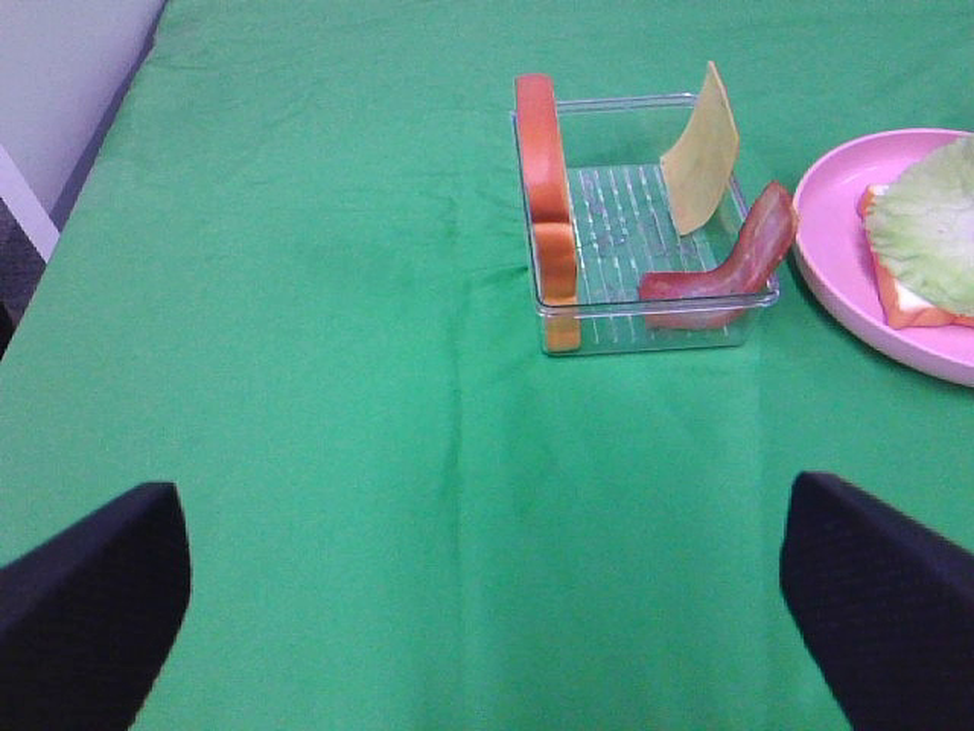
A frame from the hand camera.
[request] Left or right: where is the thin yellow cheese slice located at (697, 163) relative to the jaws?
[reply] right
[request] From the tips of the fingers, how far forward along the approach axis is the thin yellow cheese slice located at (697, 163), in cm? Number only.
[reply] 39.9
